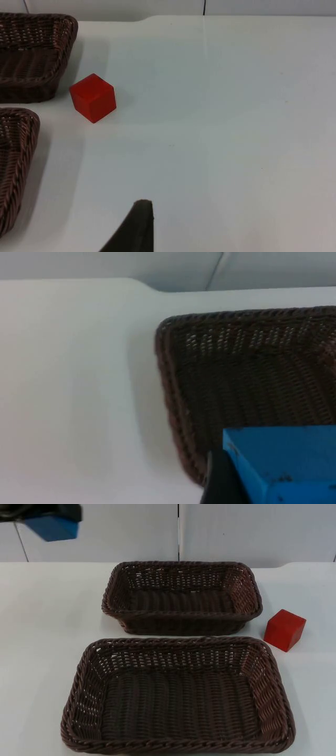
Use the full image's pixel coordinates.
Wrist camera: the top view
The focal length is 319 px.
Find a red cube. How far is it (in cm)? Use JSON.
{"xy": [93, 97], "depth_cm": 48.7}
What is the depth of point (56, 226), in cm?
40.4
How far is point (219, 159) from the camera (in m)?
0.470
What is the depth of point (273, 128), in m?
0.510
